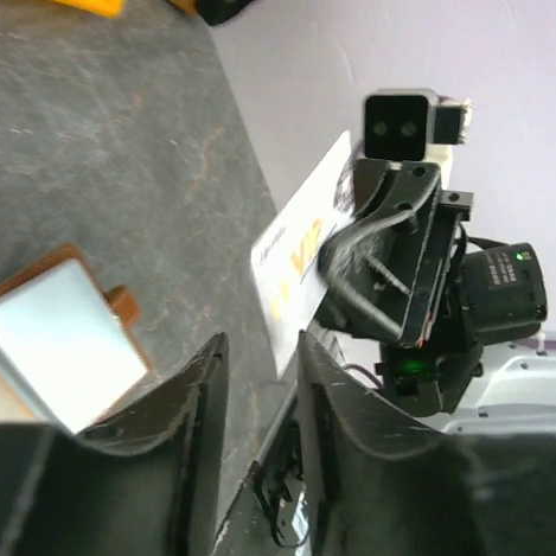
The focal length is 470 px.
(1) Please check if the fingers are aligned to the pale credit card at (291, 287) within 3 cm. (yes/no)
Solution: yes
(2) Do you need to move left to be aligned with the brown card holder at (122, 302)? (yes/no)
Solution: yes
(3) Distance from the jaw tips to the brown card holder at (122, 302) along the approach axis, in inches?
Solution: Roughly 4.1 in ahead of the tips.
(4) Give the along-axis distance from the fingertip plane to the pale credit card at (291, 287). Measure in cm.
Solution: Around 2.1 cm forward.
